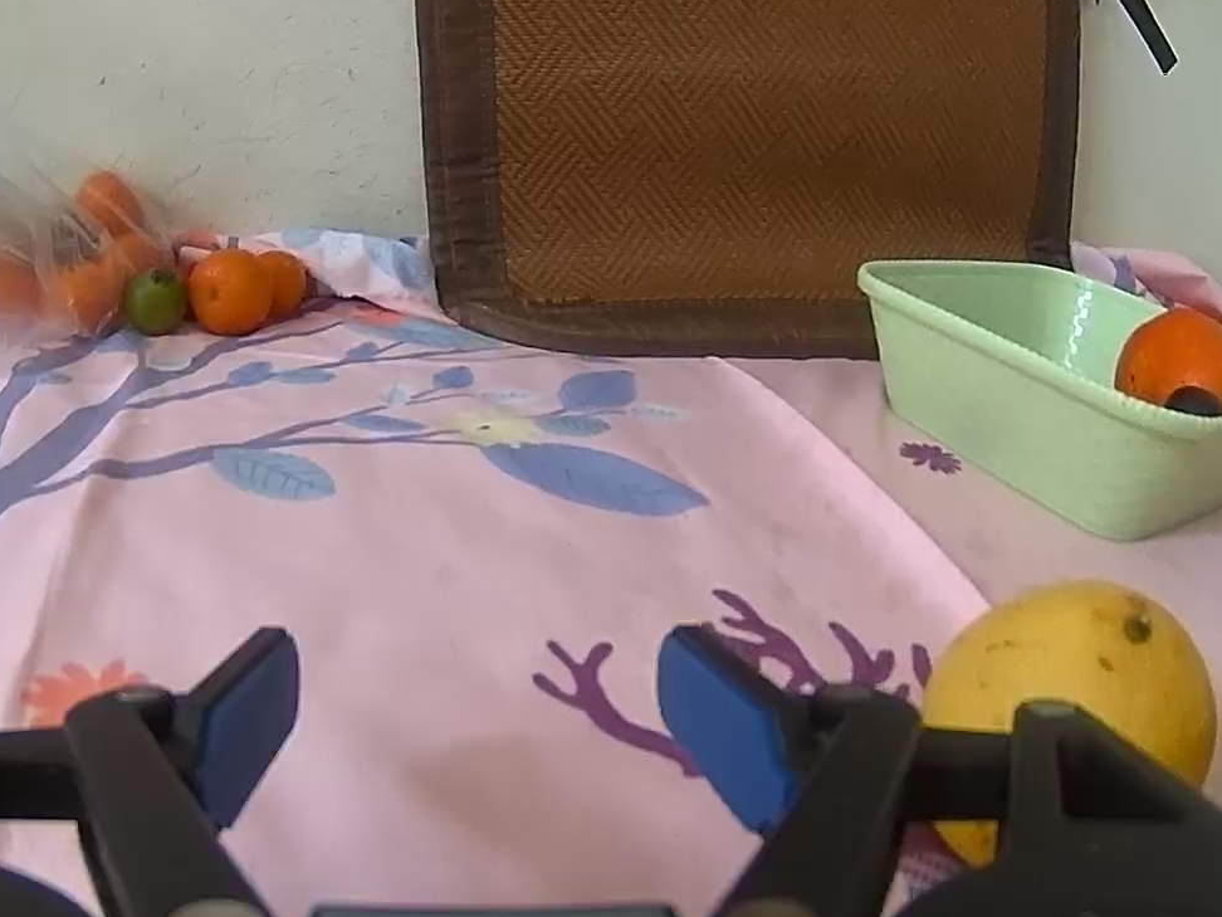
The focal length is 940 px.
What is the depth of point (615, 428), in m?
0.324
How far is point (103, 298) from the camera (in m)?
0.384
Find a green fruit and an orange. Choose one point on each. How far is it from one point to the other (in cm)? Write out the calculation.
Green fruit: pixel (152, 305), depth ≈ 38.7 cm
Orange: pixel (229, 287), depth ≈ 39.2 cm
Offset in the image plane ≈ 3.5 cm
Depth offset = 39.2 − 38.7 = 0.5 cm
Distance = √(offset in the image plane² + depth offset²) = √(3.5² + 0.5²) = 3.5 cm
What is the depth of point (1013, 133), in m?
0.465
